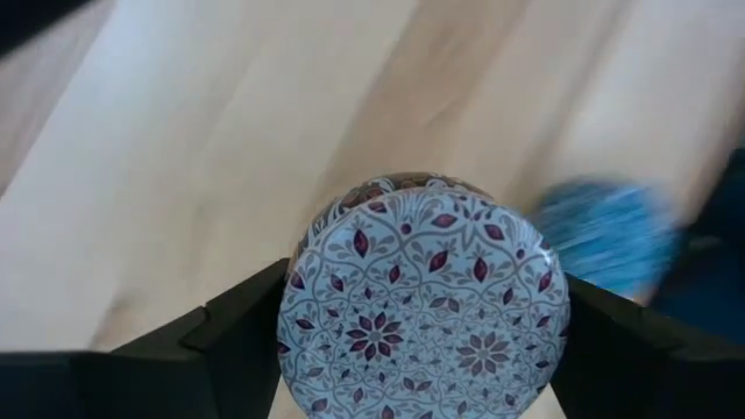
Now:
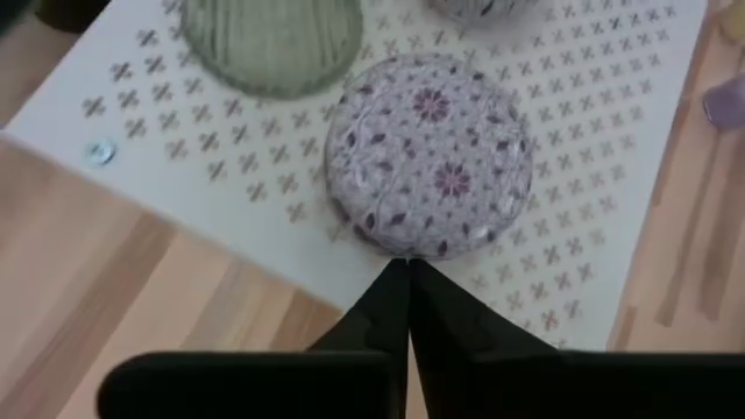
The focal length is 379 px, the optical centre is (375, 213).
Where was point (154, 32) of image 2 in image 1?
out of view
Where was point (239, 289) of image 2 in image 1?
out of view
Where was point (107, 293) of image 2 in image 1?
out of view
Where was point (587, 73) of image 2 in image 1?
out of view
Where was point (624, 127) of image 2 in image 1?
out of view
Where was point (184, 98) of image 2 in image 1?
out of view
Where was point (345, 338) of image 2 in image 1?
on the gripper
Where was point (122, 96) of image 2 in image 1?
out of view
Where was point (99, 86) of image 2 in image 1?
out of view
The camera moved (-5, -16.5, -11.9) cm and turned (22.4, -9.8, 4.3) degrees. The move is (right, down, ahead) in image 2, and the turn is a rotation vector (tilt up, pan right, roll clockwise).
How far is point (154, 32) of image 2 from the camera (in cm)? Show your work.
Same point in image 1: out of view, so can't triangulate
Depth ≈ 13.8 cm
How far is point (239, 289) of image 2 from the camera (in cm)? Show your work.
Same point in image 1: out of view, so can't triangulate
Depth ≈ 27.2 cm
